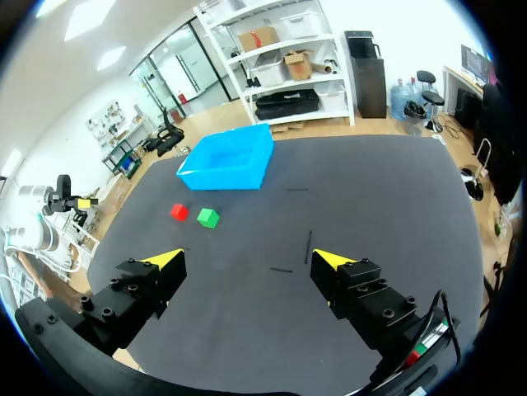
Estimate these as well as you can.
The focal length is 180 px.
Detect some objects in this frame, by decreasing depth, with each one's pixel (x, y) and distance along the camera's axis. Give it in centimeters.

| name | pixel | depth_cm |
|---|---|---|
| black bag | [281, 104] | 172.0 |
| white metal shelf | [319, 114] | 158.2 |
| clear plastic storage box | [332, 95] | 138.5 |
| clear plastic storage box | [269, 68] | 129.7 |
| white metal shelf | [317, 77] | 126.0 |
| cardboard box | [300, 67] | 121.1 |
| blue plastic bin | [239, 158] | 49.4 |
| red cube | [179, 212] | 40.4 |
| green cube | [208, 218] | 35.0 |

